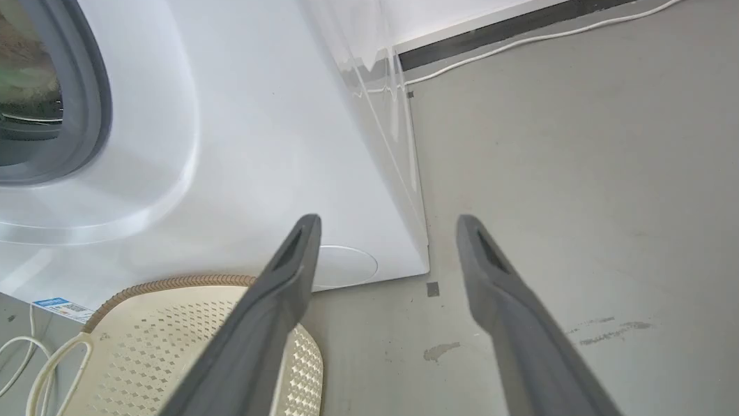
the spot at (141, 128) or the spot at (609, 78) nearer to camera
spot at (141, 128)

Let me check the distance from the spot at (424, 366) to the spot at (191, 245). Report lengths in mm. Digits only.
306

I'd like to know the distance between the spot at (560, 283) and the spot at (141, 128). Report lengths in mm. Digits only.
472

